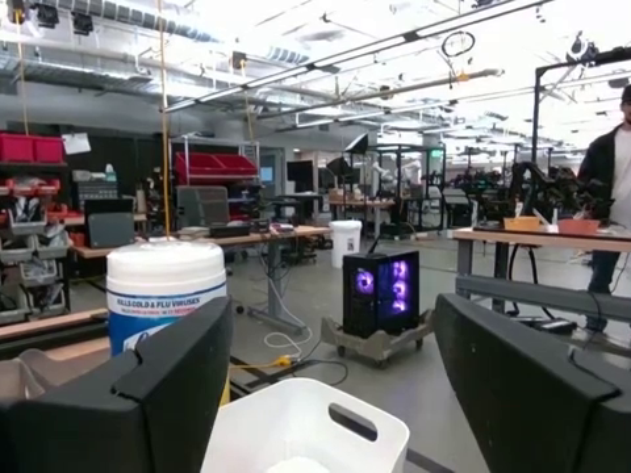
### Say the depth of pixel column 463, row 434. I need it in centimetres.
~168.1 centimetres

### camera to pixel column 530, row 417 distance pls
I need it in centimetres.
~7.2 centimetres

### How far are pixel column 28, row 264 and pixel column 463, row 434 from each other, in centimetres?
~224.8 centimetres

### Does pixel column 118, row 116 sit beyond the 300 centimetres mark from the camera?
yes

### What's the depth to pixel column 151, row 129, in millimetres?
~5005 millimetres

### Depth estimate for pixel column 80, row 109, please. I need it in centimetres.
~466.7 centimetres

